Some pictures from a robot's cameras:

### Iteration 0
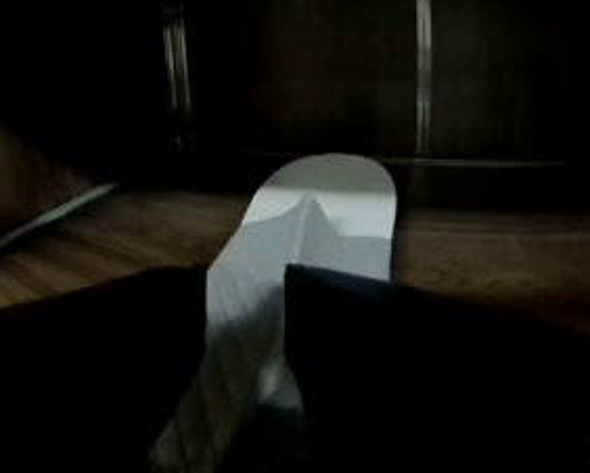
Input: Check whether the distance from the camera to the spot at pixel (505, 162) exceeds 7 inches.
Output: Yes
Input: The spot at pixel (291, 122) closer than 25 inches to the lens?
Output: Yes
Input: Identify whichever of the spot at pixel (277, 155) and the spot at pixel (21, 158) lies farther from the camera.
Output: The spot at pixel (277, 155)

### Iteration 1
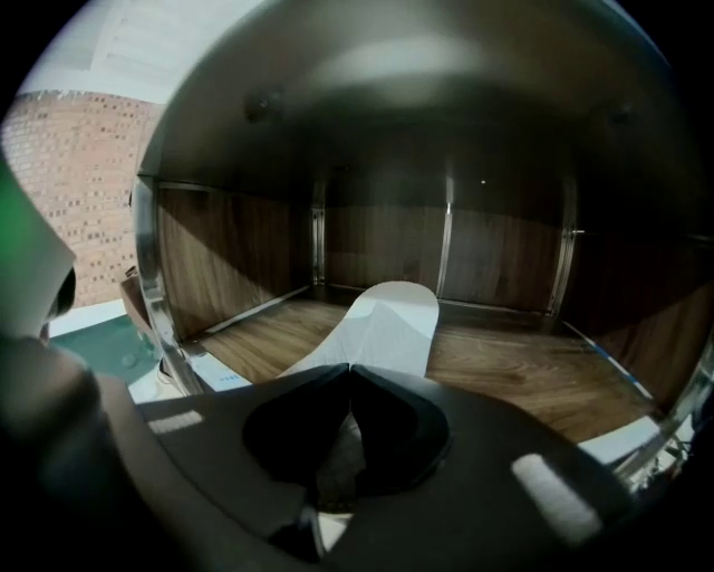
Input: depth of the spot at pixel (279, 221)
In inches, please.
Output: 14.3 inches
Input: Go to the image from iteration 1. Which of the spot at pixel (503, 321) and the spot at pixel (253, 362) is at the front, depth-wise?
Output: The spot at pixel (253, 362)
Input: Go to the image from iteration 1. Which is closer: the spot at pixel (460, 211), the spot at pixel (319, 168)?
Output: The spot at pixel (319, 168)
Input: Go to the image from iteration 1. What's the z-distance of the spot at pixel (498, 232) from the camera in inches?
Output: 12.9 inches
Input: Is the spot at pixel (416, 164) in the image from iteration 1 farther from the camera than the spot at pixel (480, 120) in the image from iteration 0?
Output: No
